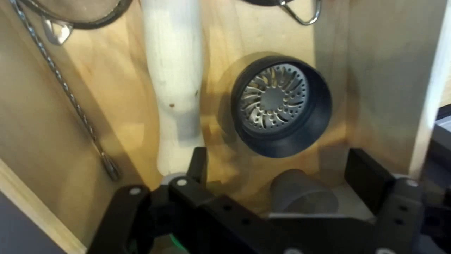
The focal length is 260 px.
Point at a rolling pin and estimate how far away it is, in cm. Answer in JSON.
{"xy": [173, 28], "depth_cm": 15.6}
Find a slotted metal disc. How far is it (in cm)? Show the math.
Pixel: (275, 97)
Edges: (248, 125), (302, 72)
Apparent size = √((302 − 248)² + (125 − 72)²) = 76 px
Real size ≈ 6.7 cm
Distance from the camera = focal length × real size / apparent size = 260 × 6.7 / 76 = 22.9 cm
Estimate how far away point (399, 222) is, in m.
0.08
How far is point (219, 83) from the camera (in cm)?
22.5
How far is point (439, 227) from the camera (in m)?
0.11
